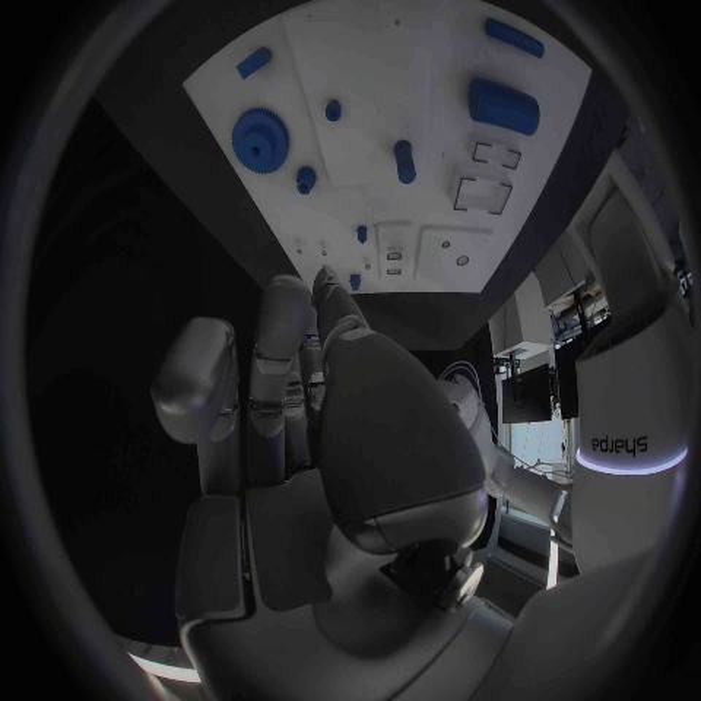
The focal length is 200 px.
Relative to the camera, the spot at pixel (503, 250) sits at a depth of 0.248 m.
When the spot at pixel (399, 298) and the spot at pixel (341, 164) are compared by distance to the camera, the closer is the spot at pixel (341, 164).
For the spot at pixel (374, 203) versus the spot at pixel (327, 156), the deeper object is the spot at pixel (374, 203).
